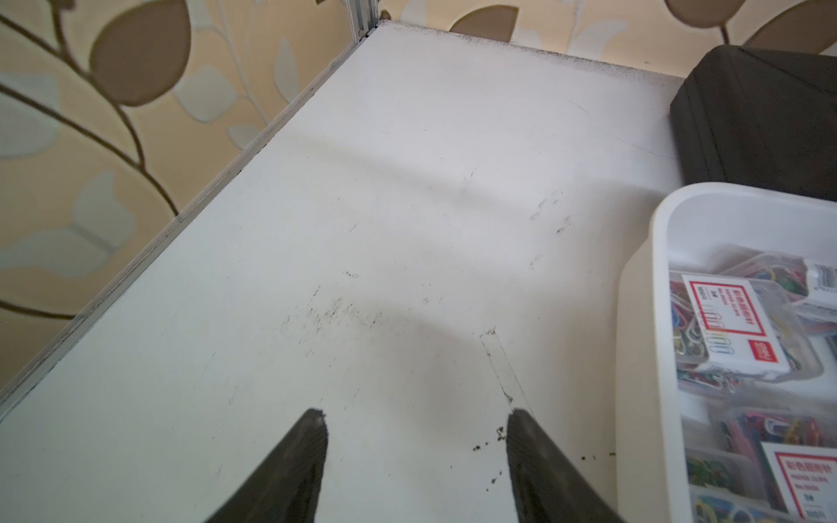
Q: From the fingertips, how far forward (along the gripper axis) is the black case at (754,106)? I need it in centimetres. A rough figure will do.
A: 19 cm
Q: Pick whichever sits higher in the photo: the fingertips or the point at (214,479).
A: The fingertips
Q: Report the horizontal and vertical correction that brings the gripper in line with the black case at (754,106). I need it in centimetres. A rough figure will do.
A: Right 26 cm, up 9 cm
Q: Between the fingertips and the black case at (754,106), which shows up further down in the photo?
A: The fingertips
